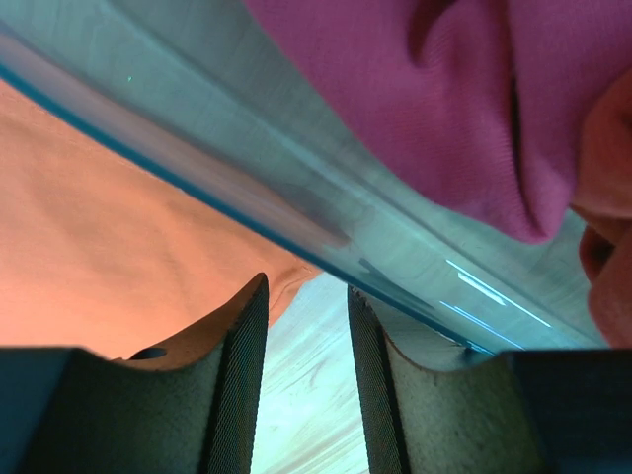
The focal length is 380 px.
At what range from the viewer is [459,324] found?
0.642ft

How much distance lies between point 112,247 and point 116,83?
0.227ft

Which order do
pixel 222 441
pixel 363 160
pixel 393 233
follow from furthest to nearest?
pixel 393 233
pixel 363 160
pixel 222 441

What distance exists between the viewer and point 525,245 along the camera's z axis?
163 mm

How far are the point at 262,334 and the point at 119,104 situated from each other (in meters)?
0.088

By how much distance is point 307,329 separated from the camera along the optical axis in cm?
19.4

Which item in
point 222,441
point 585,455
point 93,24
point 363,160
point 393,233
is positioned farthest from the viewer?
point 393,233

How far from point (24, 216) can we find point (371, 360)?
142 millimetres

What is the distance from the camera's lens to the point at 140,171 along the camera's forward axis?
13.6 centimetres

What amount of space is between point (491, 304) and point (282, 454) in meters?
0.198

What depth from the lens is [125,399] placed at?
0.042 metres

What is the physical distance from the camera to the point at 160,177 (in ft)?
0.448

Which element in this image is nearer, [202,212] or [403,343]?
[403,343]

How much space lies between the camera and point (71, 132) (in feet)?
0.412

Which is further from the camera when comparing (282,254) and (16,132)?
(282,254)

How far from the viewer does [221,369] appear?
0.074 m

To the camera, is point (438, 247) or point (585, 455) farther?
point (438, 247)

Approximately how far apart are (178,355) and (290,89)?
85mm

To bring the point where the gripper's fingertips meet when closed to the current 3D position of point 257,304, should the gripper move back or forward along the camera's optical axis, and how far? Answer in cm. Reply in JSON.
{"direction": "back", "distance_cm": 2.9}

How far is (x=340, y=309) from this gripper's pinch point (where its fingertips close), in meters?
0.043

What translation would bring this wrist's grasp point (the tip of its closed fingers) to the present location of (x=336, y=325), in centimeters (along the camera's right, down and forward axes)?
(1.3, 2.5, 4.4)

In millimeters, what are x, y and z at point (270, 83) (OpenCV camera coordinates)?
(-13, -47, 119)

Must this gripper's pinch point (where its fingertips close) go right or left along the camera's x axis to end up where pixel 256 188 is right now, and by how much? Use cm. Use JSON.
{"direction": "left", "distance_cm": 1.9}

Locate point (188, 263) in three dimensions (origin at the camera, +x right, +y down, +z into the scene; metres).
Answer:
(-0.053, 0.012, 0.164)

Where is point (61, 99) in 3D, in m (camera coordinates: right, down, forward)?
(-0.078, -0.042, 0.118)

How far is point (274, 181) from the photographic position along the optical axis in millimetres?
141
